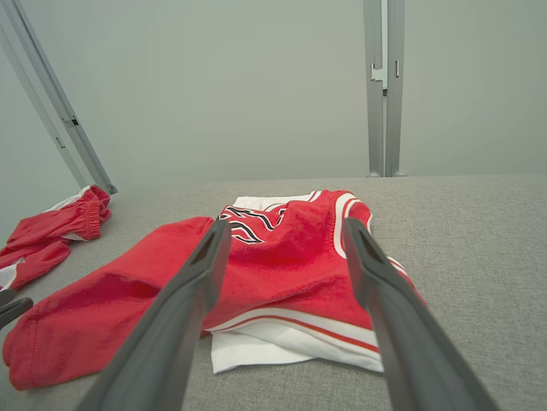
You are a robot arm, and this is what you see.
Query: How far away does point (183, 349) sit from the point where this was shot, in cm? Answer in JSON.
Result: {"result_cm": 6.7}
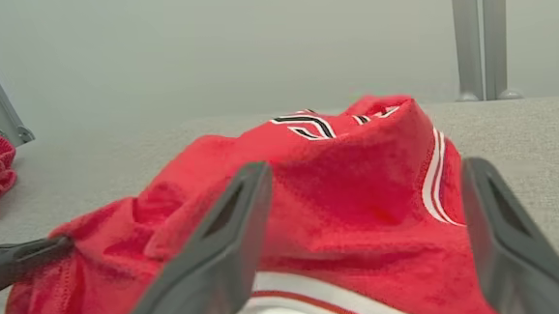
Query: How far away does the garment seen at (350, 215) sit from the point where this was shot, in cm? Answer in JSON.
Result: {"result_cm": 23.3}
